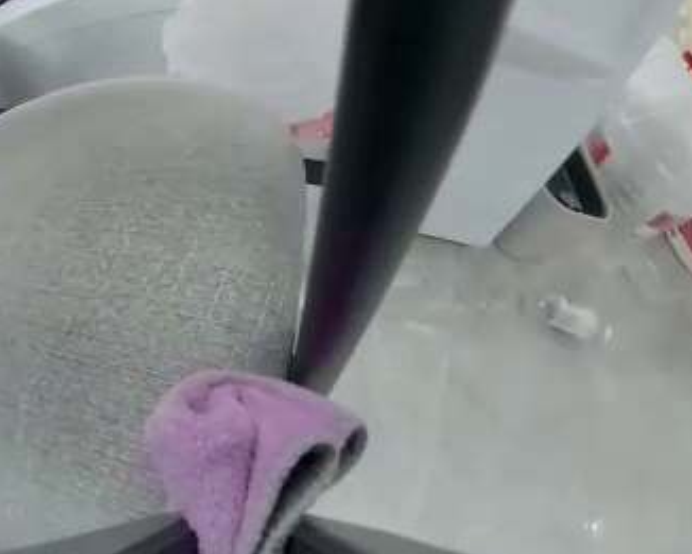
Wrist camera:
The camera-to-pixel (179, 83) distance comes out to 22 cm.
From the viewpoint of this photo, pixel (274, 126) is 21 cm away.
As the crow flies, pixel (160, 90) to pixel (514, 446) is 76 cm.
